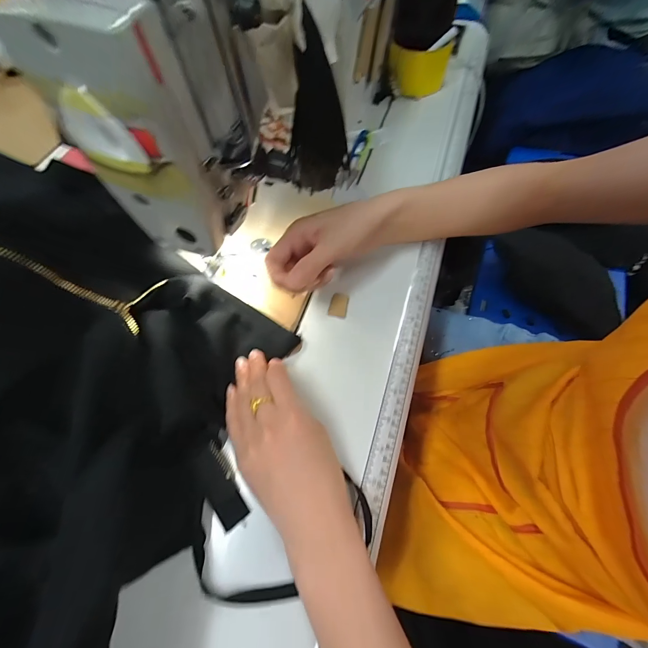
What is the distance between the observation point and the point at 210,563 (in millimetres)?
225

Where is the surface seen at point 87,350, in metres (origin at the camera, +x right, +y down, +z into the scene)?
(-0.190, 0.021, 0.258)

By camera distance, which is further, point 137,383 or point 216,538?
point 137,383

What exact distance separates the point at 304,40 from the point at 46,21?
0.133 m

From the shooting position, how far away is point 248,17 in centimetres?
16.3

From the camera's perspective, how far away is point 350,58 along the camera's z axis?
0.359m

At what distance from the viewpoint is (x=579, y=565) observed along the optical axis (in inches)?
11.61

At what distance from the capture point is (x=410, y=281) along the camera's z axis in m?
0.336

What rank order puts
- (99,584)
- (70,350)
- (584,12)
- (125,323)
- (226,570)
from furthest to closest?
(584,12), (125,323), (70,350), (226,570), (99,584)

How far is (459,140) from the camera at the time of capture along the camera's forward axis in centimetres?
43.4

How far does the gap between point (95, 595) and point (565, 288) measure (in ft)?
2.391

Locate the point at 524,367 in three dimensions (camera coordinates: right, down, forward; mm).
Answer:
(251, 54, 402)

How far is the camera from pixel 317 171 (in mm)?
292

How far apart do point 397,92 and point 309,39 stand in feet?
1.139

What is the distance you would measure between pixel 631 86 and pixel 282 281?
1307 millimetres

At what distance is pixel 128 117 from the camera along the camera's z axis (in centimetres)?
16.2

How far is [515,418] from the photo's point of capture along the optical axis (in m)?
0.354

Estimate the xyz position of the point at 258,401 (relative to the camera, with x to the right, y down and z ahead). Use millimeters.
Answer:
(-48, 57, 235)

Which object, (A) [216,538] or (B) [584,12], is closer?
(A) [216,538]

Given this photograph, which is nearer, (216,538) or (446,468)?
(216,538)

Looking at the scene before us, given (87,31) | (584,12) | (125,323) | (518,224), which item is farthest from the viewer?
(584,12)

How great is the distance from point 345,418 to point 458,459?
0.805ft

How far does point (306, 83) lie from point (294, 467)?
0.264m
